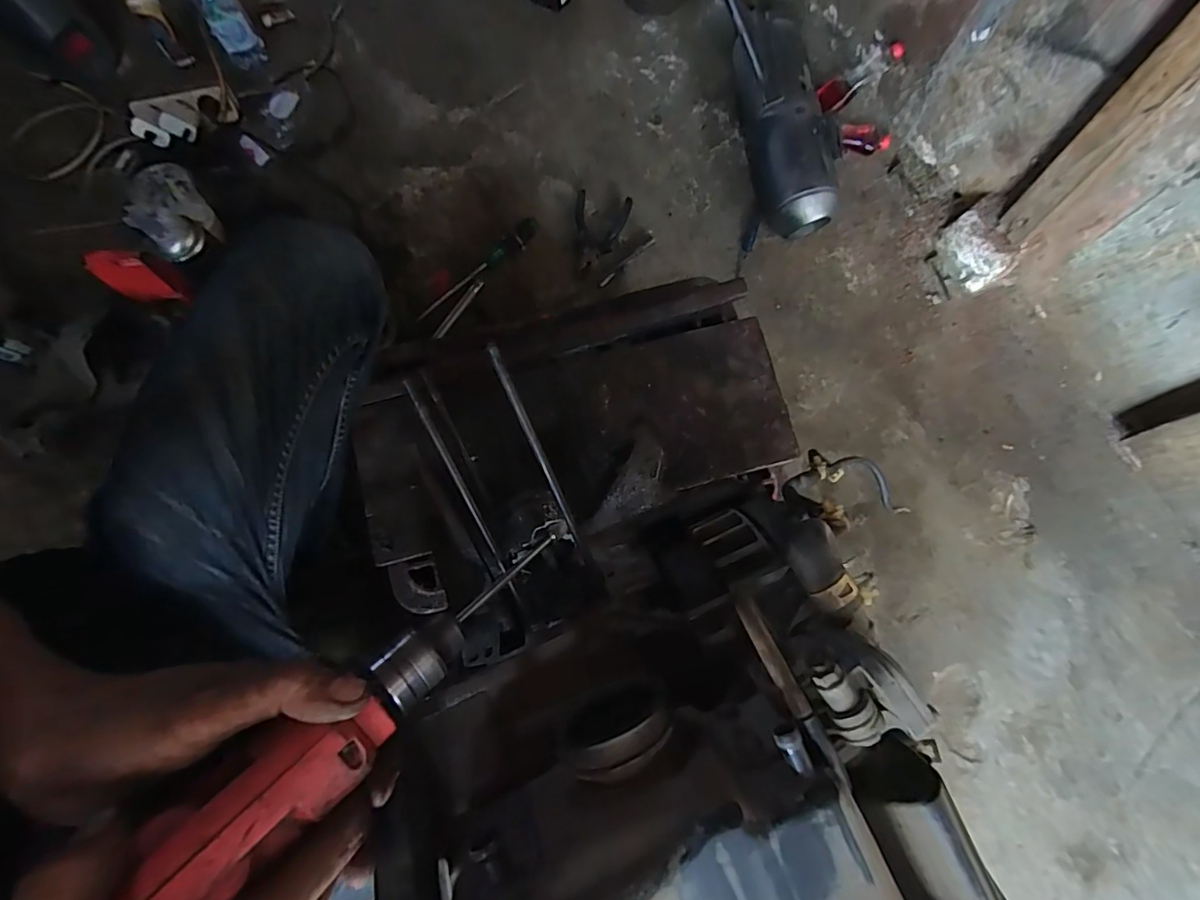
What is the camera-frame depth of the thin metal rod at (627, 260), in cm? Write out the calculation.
Edge pixels: (598, 284), (653, 235)
Real size across the line of sight ≈ 12.1 cm
Apparent size = sqrt((653 - 598)^2 + (284 - 235)^2) = 74 px
Focal length ≈ 520 px
Depth = focal length * real size / apparent size = 520 * 12.1 / 74 = 85.0 cm
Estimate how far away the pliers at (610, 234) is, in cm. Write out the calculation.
Edge pixels: (583, 188), (583, 271)
Real size across the line of sight ≈ 13.9 cm
Apparent size = 271 - 188 = 83 px
Depth = focal length * real size / apparent size = 520 * 13.9 / 83 = 87.1 cm
